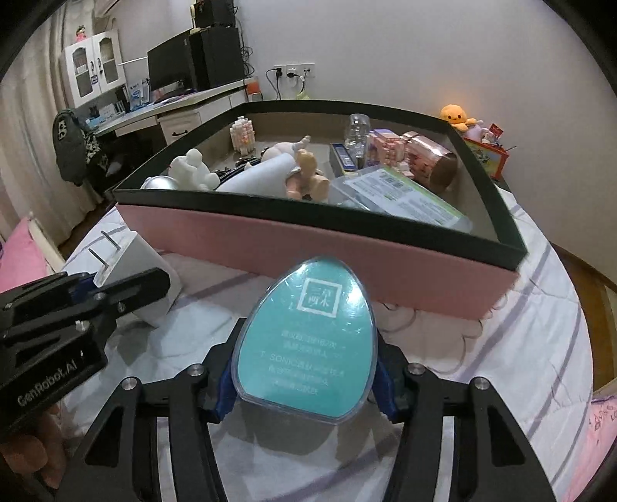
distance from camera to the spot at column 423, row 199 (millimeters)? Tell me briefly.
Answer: It's roughly 138 millimeters from the lens.
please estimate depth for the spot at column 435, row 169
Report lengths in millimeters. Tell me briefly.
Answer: About 172 millimeters from the camera.
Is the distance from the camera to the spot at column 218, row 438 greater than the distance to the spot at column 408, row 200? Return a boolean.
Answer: False
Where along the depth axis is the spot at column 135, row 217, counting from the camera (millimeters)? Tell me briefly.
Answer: I'd estimate 150 millimeters.
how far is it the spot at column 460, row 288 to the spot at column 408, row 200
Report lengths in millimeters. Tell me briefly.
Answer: The distance is about 65 millimeters.
